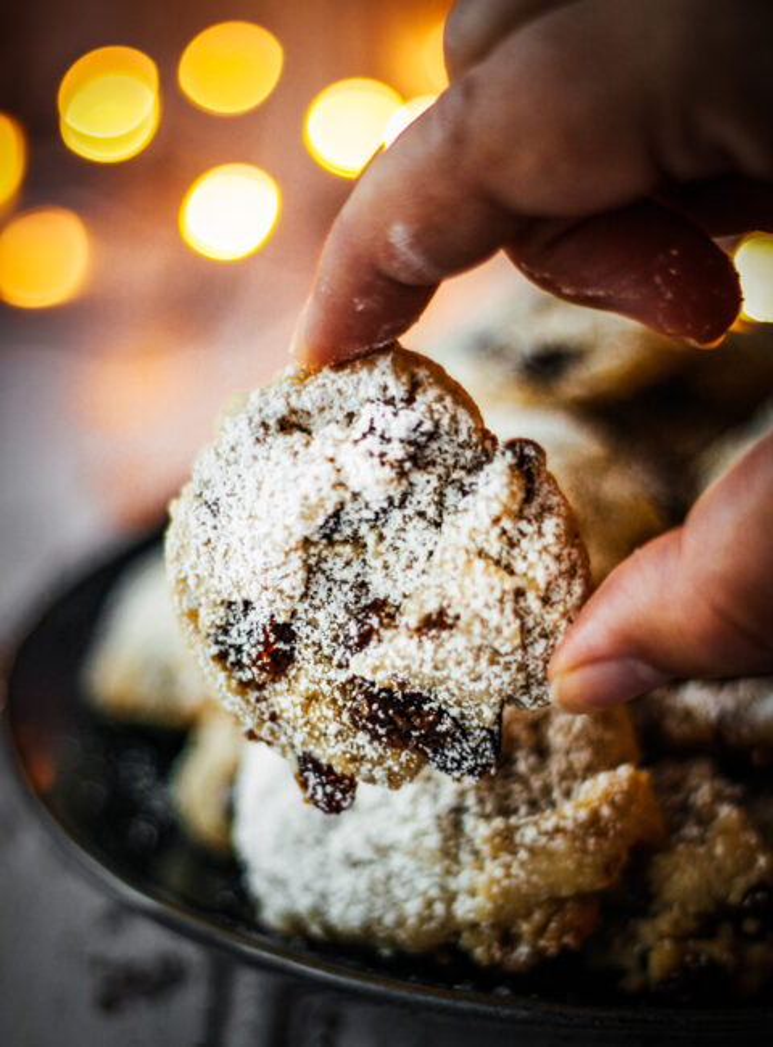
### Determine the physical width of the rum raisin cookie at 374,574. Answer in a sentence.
The rum raisin cookie at 374,574 is approximately 2.1 in in width.

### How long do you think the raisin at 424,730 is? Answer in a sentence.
The estimated length of the raisin at 424,730 is 0.8 in.

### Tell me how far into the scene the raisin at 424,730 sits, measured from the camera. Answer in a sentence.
The raisin at 424,730 lies at roughly 5.5 in from the camera.

